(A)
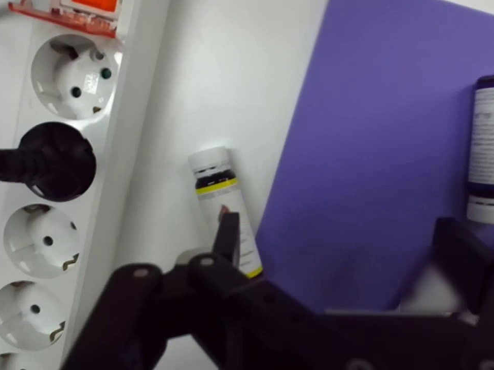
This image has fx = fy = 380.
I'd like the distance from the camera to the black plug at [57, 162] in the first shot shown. 7.1 in
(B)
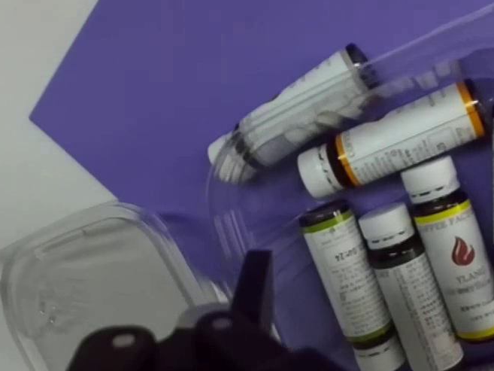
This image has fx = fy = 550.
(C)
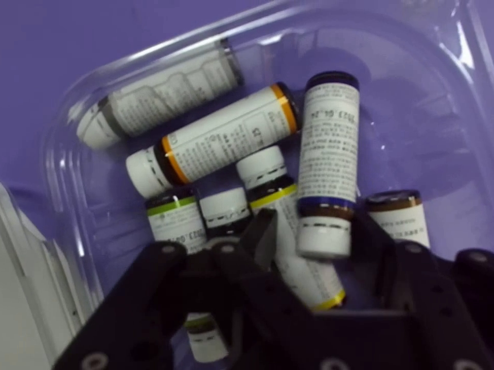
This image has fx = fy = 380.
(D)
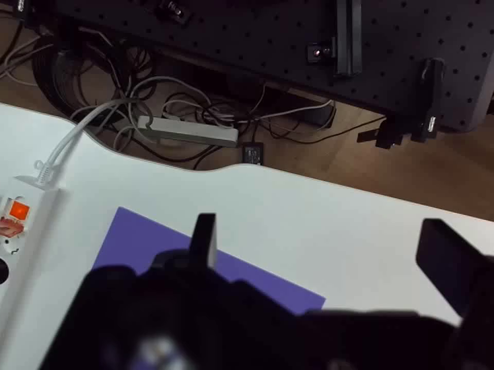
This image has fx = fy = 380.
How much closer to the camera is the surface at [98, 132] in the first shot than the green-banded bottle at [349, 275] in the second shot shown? 1.6 in
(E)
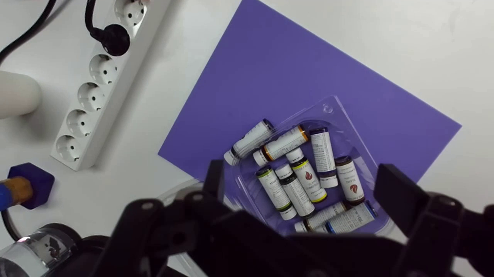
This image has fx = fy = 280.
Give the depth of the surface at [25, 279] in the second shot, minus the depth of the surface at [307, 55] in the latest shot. -2.0 in
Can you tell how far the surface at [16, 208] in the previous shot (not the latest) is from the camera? 19.5 in
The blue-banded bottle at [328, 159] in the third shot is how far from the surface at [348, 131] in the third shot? 0.6 in
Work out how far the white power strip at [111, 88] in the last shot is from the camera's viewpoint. 14.9 in
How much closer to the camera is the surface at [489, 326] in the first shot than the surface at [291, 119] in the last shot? 12.1 in
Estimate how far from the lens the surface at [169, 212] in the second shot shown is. 11.1 in
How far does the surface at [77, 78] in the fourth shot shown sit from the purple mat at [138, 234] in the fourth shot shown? 41.7 in
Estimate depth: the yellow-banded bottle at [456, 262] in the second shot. 8.4 in
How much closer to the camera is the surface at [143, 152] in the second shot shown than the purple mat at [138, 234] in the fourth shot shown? 10.0 in
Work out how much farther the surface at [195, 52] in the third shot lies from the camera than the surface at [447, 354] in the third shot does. 4.4 in
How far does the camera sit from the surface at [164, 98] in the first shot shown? 8.8 in
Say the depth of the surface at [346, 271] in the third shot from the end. 6.7 in
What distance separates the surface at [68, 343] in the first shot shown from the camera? 8.3 in
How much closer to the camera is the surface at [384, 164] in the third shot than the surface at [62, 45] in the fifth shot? 9.1 in
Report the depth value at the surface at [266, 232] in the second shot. 10.4 in
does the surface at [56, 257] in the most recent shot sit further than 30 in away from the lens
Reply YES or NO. NO
